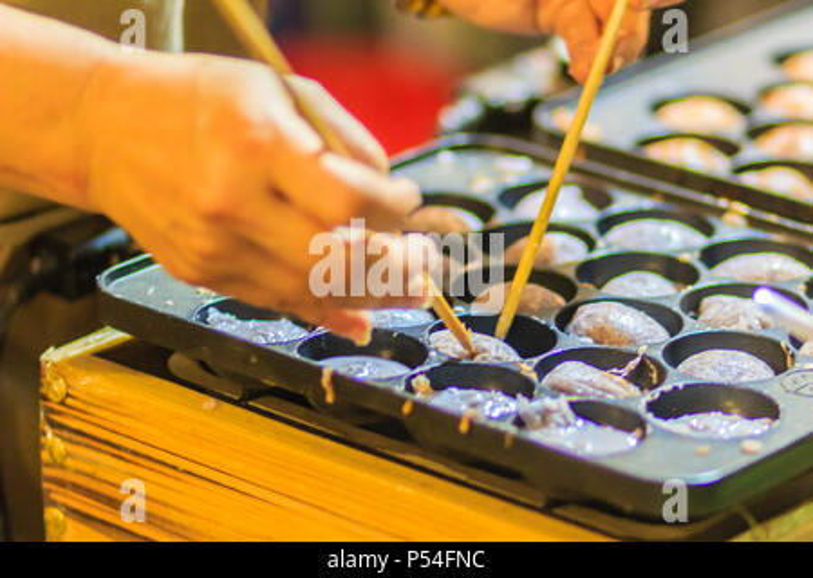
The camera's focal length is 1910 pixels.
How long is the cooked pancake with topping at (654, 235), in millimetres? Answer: 39
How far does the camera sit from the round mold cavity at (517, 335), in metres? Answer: 0.678
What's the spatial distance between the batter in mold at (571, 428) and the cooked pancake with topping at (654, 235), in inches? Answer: 6.5
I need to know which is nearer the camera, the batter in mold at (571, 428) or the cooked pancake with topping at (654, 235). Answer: batter in mold
